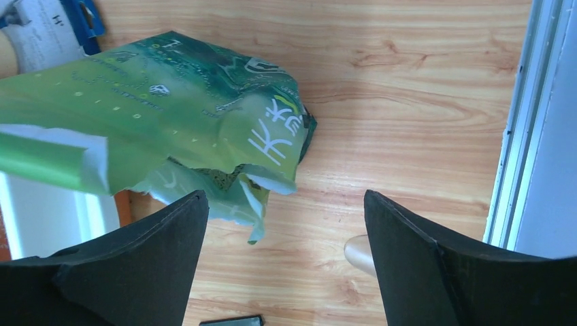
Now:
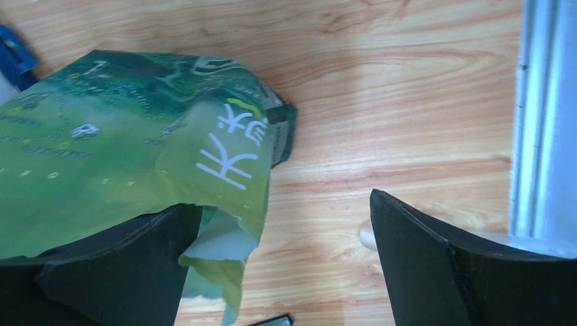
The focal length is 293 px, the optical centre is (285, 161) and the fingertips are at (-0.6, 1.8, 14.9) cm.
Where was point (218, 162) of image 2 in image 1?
[263, 141]
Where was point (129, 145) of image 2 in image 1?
[192, 110]
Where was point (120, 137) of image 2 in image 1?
[185, 103]
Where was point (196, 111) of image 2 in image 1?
[250, 99]
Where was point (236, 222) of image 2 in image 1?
[276, 174]
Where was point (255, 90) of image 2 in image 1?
[296, 92]
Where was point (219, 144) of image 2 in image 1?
[265, 128]
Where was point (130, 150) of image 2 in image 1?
[192, 115]
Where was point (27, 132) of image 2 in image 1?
[117, 78]
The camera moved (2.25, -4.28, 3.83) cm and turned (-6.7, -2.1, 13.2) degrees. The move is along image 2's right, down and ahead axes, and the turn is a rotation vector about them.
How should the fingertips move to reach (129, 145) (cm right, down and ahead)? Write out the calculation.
Same point in image 1: (192, 110)
Lens distortion: small
Without the rotation = (192, 110) rotated by (6.7, 2.1, -13.2) degrees = (188, 97)
Shift in x = 188 − 129 = 59 px
Pixels from centre = 188 − 285 = -97 px
Depth = (focal length × move right − pixels from centre × move ahead) ÷ shift = (293 × 2.25 − (-97) × 3.83) ÷ 59 = (659.25 − (-371.51)) ÷ 59 = 1030.76 ÷ 59 = 17.5 cm
Right of the camera = (x − centre x) × depth ÷ focal length = (129 − 285) × 17.5 ÷ 293 = -9.3 cm
Down from the camera = (y − centre y) × depth ÷ focal length = (145 − 161) × 17.5 ÷ 293 = -1.0 cm
From the fingertips = (right, down, depth) − fingertips = (-9.3, -1.0, 17.5) − (-0.6, 1.8, 14.9) = (-8.7, -2.8, 2.6) cm
Between the fingers? no
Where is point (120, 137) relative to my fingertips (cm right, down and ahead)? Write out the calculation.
Same point in image 1: (185, 103)
Lens distortion: small
Without the rotation = (185, 103) rotated by (6.7, 2.1, -13.2) degrees = (180, 92)
Shift in x = 180 − 120 = 60 px
Pixels from centre = 180 − 285 = -105 px
Depth = (focal length × move right − pixels from centre × move ahead) ÷ shift = (293 × 2.25 − (-105) × 3.83) ÷ 60 = (659.25 − (-402.15)) ÷ 60 = 1061.4 ÷ 60 = 17.7 cm
Right of the camera = (x − centre x) × depth ÷ focal length = (120 − 285) × 17.7 ÷ 293 = -10.0 cm
Down from the camera = (y − centre y) × depth ÷ focal length = (137 − 161) × 17.7 ÷ 293 = -1.4 cm
From the fingertips = (right, down, depth) − fingertips = (-10.0, -1.4, 17.7) − (-0.6, 1.8, 14.9) = (-9.4, -3.2, 2.8) cm
Between the fingers? no
